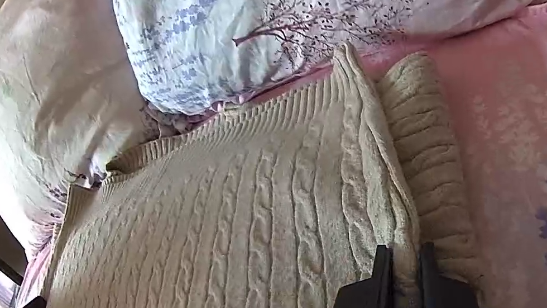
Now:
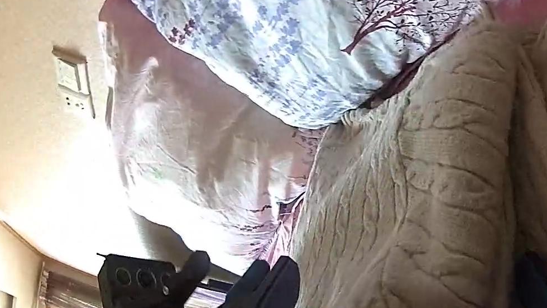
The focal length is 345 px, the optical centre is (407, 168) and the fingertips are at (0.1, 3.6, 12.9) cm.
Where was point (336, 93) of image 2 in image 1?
[205, 78]
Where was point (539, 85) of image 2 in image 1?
[379, 99]
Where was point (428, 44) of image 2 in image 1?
[297, 66]
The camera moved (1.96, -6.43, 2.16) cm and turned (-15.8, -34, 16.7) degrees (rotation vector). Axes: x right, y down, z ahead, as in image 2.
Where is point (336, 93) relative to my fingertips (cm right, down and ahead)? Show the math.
In image 1: (205, 78)
Lens distortion: large, but it has little effect on this depth
Corrected for the turn = (205, 78) rotated by (15.8, 34, -16.7) degrees = (392, 21)
Shift in y = 21 - 93 = -72 px
Pixels from centre = 21 - 168 = -147 px
Depth = (focal length * move down - pixels from centre * move ahead) / shift = (345 * (-6.43) - (-147) * 2.16) / (-72) = (-2218.35 - (-317.52)) / (-72) = -1900.83 / (-72) = 26.4 cm
Right of the camera: about -5.6 cm
Down from the camera: about -5.9 cm
From the fingertips = (right, down, depth) - fingertips = (-5.6, -5.9, 26.4) - (0.1, 3.6, 12.9) = (-5.7, -9.5, 13.5) cm
Between the fingers? no
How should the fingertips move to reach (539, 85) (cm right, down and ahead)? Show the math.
In image 1: (379, 99)
Lens distortion: large, but it has little effect on this depth
Corrected for the turn = (379, 99) rotated by (15.8, 34, -16.7) degrees = (566, -48)
Shift in y = -48 - 85 = -133 px
Pixels from centre = -48 - 168 = -216 px
Depth = (focal length * move down - pixels from centre * move ahead) / shift = (345 * (-6.43) - (-216) * 2.16) / (-133) = (-2218.35 - (-466.56)) / (-133) = -1751.79 / (-133) = 13.2 cm
Right of the camera: about 5.4 cm
Down from the camera: about -3.4 cm
From the fingertips = (right, down, depth) - fingertips = (5.4, -3.4, 13.2) - (0.1, 3.6, 12.9) = (5.3, -7.0, 0.3) cm
Between the fingers? no
